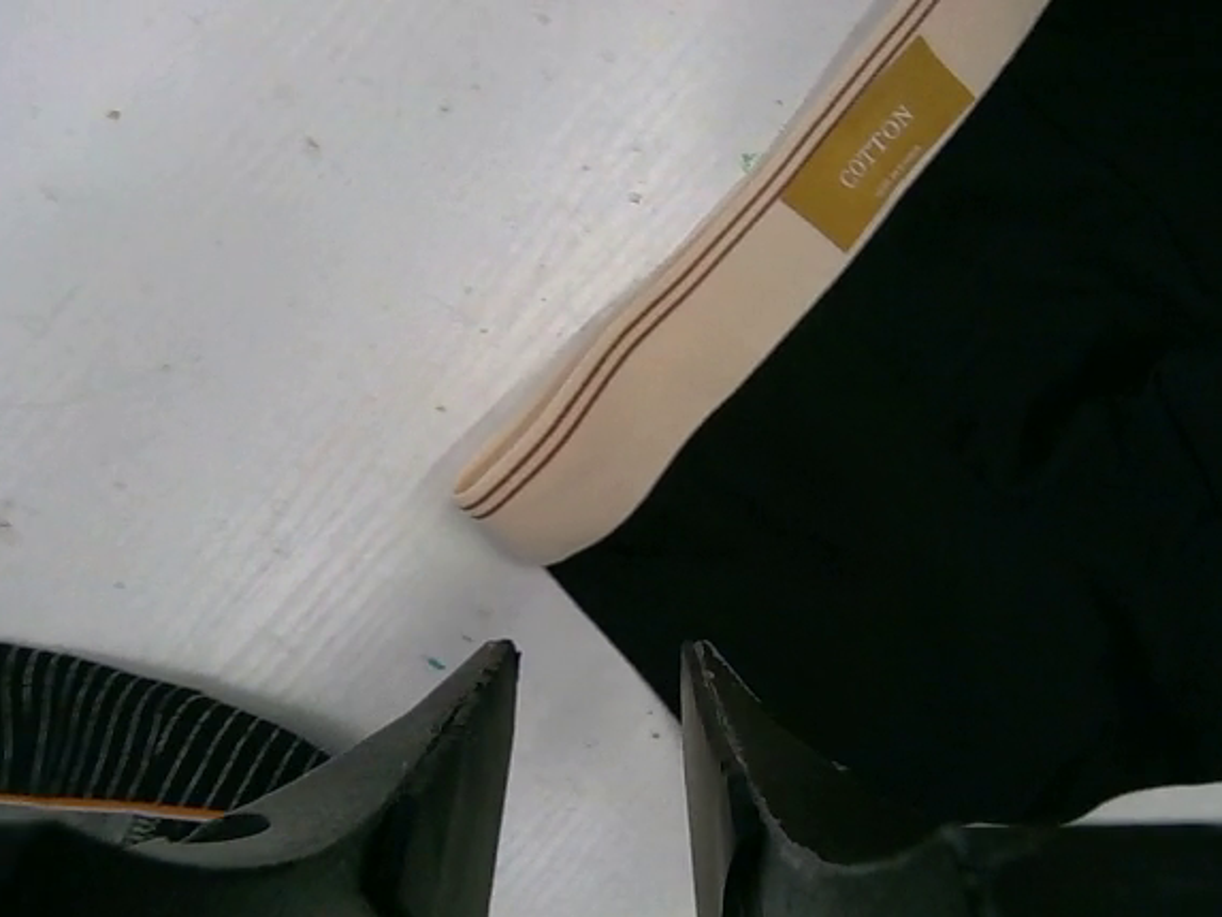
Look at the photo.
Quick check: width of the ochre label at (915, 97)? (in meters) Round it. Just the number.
0.02

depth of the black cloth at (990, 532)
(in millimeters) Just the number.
237

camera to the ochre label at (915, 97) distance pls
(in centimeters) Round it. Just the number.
23

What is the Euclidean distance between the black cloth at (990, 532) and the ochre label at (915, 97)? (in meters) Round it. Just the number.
0.12

